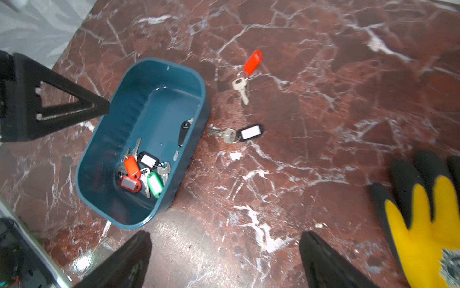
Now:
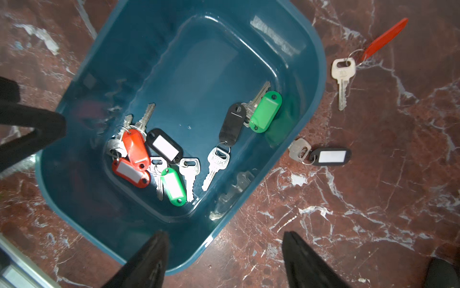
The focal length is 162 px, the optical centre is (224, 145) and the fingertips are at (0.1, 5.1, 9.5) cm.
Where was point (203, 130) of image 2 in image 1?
[168, 143]
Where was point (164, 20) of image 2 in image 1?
[140, 94]
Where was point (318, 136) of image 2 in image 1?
[238, 124]
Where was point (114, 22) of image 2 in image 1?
[112, 100]
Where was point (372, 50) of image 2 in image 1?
[249, 69]
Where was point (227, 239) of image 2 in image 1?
[198, 217]
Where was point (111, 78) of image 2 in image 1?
[115, 129]
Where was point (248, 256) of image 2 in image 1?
[216, 228]
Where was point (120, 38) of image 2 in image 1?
[117, 106]
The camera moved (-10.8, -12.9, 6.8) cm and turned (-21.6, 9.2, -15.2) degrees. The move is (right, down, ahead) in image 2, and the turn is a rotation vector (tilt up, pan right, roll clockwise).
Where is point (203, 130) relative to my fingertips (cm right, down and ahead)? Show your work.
Match in image 1: (168, 143)
Lens distortion: small
Corrected for the turn = (168, 143) rotated by (21.6, -9.2, 15.2) degrees = (141, 54)
Shift in y = 54 - 130 = -76 px
Pixels from centre = 54 - 145 = -91 px
Depth = (focal length · move down - pixels from centre · move ahead) / shift = (162 · (-12.9) - (-91) · 6.8) / (-76) = (-2089.8 - (-618.8)) / (-76) = -1471 / (-76) = 19.4 cm
Right of the camera ≈ -2.5 cm
Down from the camera ≈ -1.6 cm
From the fingertips = (right, down, depth) - fingertips = (-2.5, -1.6, 19.4) - (0.1, 5.1, 9.5) = (-2.6, -6.7, 9.9) cm
Would closing now pinch that exact spot? no
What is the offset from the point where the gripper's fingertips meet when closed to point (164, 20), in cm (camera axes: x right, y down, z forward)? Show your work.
Match in image 1: (140, 94)
Lens distortion: small
Corrected for the turn = (140, 94) rotated by (21.6, -9.2, 15.2) degrees = (107, -35)
Shift in x = 107 - 164 = -57 px
Pixels from centre = 107 - 224 = -117 px
Depth = (focal length · move right - pixels from centre · move ahead) / shift = (162 · (-10.8) - (-117) · 6.8) / (-57) = (-1749.6 - (-795.6)) / (-57) = -954 / (-57) = 16.7 cm
Right of the camera ≈ -6.2 cm
Down from the camera ≈ -12.0 cm
From the fingertips = (right, down, depth) - fingertips = (-6.2, -12.0, 16.7) - (0.1, 5.1, 9.5) = (-6.3, -17.1, 7.2) cm
Would closing now pinch that exact spot? no
